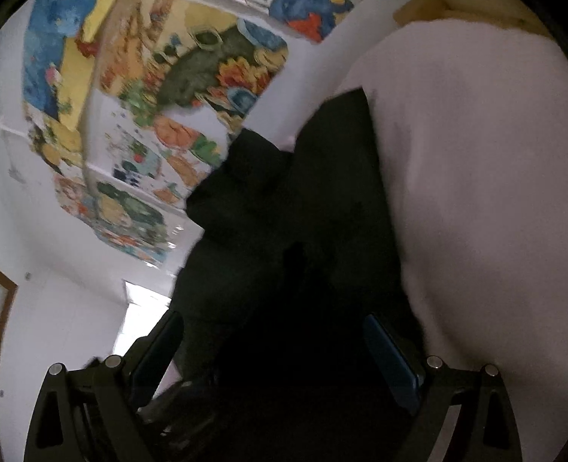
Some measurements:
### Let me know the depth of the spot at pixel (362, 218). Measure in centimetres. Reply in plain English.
The spot at pixel (362, 218) sits about 16.1 cm away.

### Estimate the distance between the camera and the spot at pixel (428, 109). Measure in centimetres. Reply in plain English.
Around 11.6 cm.

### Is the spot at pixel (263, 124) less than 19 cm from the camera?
No.

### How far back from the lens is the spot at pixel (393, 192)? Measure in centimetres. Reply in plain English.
The depth is 15.1 cm.

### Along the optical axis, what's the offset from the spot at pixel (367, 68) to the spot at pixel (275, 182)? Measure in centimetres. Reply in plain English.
It's 11.3 cm farther away.

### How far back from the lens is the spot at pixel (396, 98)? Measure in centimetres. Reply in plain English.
15.2 cm from the camera.

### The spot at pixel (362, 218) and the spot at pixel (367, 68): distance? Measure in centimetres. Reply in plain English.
My estimate is 19.0 cm.

